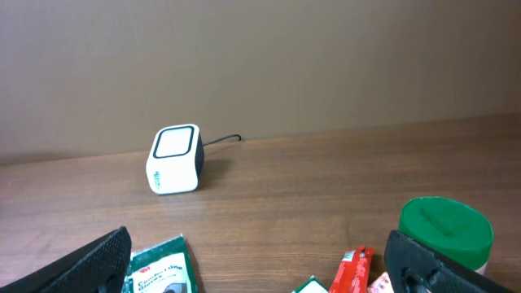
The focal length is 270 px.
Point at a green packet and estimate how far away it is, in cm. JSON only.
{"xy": [159, 271], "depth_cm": 29.3}
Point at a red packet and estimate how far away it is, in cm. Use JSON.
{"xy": [356, 273], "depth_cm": 25.2}
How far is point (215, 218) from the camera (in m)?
0.398
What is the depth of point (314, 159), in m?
0.511
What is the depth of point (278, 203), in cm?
40.8
